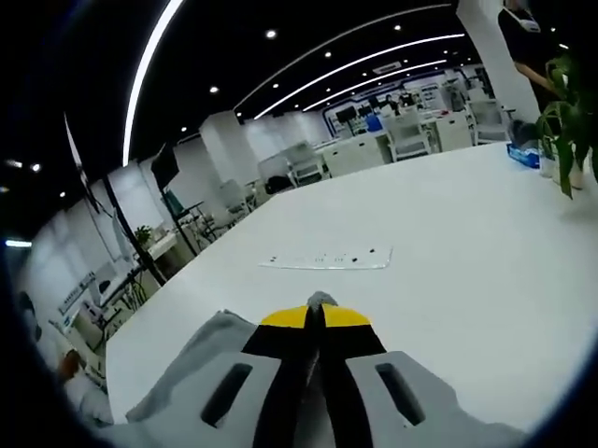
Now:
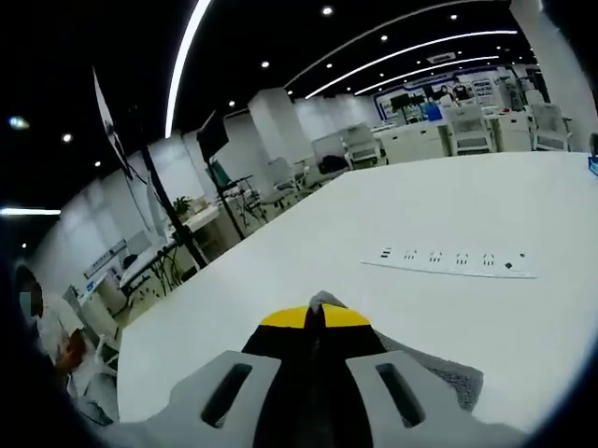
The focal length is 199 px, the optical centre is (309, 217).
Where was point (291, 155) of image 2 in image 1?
[242, 176]
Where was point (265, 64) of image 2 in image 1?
[214, 90]
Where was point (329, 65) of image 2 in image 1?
[275, 85]
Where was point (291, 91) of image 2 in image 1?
[240, 113]
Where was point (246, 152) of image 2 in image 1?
[199, 177]
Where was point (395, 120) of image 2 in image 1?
[342, 134]
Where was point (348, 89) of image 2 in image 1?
[296, 106]
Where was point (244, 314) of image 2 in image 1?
[187, 308]
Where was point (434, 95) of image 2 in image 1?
[381, 105]
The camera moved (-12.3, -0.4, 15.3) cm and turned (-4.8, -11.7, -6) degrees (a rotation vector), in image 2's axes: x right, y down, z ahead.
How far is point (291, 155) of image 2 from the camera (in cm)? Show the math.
Match in image 1: (242, 176)
Lens distortion: small
Corrected for the turn = (242, 176) rotated by (4.8, 11.7, 6) degrees = (289, 156)
Disparity in x = 289 - 291 = -2 px, too small to triangulate
Estimated depth ~ 405.9 cm
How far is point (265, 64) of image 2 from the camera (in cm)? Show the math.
Match in image 1: (214, 90)
Lens distortion: too large to triangulate
Estimated depth ~ 287.3 cm
